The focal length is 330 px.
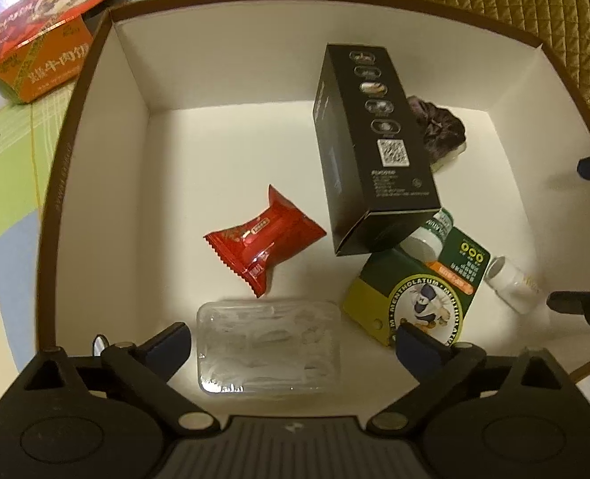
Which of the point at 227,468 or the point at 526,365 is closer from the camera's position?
the point at 227,468

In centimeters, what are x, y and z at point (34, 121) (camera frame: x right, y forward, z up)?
(-26.4, 24.3, 12.1)

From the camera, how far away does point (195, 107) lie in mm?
254

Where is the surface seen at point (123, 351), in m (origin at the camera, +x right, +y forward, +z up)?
(-0.052, 0.086, -0.034)

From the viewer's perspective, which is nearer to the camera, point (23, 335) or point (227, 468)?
point (227, 468)

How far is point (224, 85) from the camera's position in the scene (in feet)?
0.772

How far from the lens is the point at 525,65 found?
0.689 feet

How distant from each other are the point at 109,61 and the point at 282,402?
238mm

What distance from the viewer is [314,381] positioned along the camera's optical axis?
177 millimetres

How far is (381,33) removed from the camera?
19.6 centimetres

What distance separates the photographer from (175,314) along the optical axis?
0.204 m

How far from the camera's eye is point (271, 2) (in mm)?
166

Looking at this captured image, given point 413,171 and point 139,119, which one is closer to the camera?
point 413,171

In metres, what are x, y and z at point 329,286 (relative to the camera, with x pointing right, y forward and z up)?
(0.023, 0.219, -0.031)

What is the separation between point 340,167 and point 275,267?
0.256 feet

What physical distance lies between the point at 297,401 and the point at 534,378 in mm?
153

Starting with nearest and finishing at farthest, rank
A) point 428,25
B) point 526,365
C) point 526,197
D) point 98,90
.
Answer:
point 526,365, point 98,90, point 428,25, point 526,197

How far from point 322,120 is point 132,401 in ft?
0.694

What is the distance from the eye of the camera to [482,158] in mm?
268

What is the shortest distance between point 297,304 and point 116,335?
105mm

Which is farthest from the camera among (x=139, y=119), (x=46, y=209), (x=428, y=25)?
(x=139, y=119)

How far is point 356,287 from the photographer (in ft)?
0.716

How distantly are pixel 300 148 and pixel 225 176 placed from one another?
0.062 metres
